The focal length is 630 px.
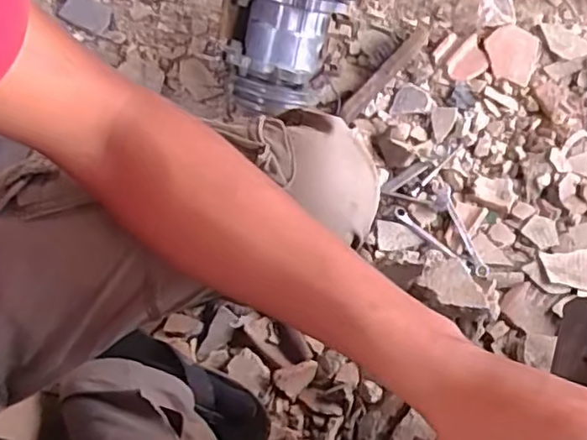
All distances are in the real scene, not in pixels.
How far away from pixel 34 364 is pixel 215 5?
0.712m

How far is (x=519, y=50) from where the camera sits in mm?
1013

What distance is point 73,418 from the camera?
63.7cm

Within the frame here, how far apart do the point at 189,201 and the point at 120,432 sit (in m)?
0.338

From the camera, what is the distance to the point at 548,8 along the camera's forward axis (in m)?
1.045

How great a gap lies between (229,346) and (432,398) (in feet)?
1.832

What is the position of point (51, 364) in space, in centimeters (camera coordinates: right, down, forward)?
(-18.7, 11.2, 49.8)

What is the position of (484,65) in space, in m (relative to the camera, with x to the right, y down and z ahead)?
(0.308, -0.251, 0.995)

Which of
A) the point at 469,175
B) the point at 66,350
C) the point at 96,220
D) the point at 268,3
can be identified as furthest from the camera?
the point at 469,175

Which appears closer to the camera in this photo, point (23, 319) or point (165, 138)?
point (165, 138)

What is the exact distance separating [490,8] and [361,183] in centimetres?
73.6

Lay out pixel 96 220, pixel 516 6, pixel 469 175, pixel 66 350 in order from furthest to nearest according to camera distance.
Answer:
pixel 516 6 > pixel 469 175 > pixel 66 350 > pixel 96 220

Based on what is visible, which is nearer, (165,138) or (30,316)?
(165,138)

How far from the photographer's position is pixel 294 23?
848 mm

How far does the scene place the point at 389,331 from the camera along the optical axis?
0.317 m

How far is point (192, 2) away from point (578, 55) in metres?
0.647

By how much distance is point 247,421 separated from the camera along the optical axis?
0.743 meters

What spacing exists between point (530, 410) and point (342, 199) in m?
0.177

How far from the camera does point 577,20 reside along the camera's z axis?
1043mm

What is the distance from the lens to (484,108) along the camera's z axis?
979mm

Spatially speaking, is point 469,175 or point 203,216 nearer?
point 203,216

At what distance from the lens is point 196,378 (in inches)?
30.08

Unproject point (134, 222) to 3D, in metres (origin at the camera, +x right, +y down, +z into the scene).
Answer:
(-0.093, 0.002, 0.372)
